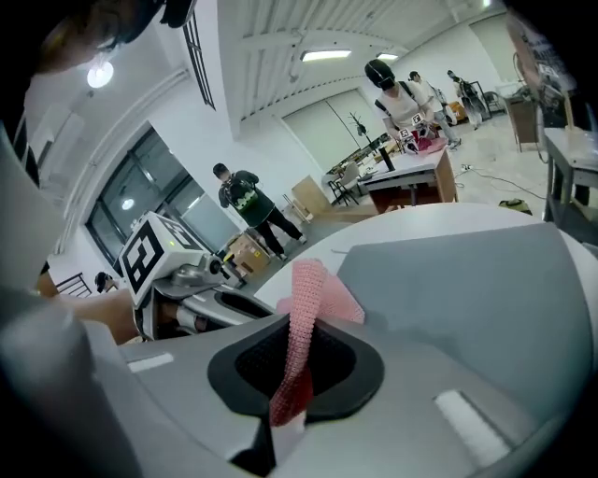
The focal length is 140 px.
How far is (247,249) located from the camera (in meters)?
2.36

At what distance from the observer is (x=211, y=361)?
47 mm

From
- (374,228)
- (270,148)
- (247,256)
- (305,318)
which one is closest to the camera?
(305,318)

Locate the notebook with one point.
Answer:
(467, 279)

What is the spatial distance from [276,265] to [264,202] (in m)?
1.02

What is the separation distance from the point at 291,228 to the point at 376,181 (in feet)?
4.56

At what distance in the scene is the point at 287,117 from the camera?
2887 millimetres

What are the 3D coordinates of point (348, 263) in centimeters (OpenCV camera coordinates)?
(6.2, 2.7, 17.0)

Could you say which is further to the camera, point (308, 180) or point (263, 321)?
point (308, 180)

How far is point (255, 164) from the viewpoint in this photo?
2.81 metres

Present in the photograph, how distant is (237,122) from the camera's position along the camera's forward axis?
209.0 cm

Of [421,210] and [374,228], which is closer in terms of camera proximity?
[421,210]

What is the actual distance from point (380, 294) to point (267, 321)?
99 mm

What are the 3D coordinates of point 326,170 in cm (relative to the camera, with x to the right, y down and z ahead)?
(74.6, -189.9, 344.5)

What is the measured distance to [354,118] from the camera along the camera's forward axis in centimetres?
305.0

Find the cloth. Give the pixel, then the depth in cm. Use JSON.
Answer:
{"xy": [305, 308], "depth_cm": 8.3}

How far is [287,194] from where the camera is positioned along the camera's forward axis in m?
3.14

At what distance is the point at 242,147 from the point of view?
264.1cm

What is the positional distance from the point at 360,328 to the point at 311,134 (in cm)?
422.7
